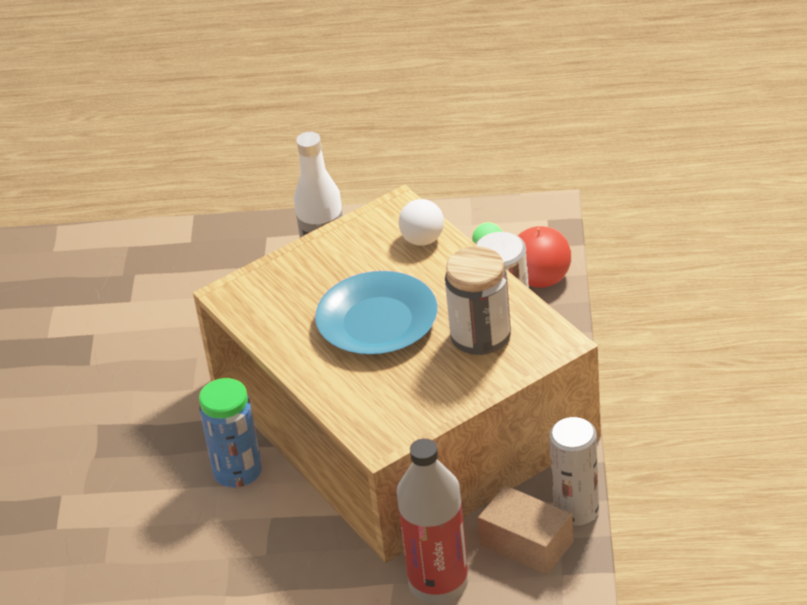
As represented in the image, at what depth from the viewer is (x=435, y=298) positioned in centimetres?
258.7

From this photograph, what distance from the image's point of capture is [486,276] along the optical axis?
8.076ft

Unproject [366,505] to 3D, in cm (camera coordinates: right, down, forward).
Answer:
(-4.3, 24.1, 256.1)

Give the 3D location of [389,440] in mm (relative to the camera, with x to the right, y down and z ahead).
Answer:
(-16, 156, 2443)

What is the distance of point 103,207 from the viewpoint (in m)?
4.170

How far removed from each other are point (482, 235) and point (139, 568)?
0.666 m

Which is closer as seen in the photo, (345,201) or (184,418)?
(184,418)

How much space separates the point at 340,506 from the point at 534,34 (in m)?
2.095

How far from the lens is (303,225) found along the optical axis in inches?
110.51

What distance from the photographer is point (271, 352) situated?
2.568 metres

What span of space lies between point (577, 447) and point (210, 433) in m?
0.442

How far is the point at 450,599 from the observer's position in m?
2.457

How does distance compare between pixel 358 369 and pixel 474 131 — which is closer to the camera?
pixel 358 369

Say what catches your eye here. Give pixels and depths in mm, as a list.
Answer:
- can [574,469]: 2455 mm
- bottle [432,526]: 2370 mm

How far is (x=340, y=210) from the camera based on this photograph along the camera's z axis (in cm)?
280.7

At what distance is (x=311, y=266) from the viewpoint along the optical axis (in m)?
2.678

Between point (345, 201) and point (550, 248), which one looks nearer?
point (550, 248)

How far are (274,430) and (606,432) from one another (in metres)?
1.066
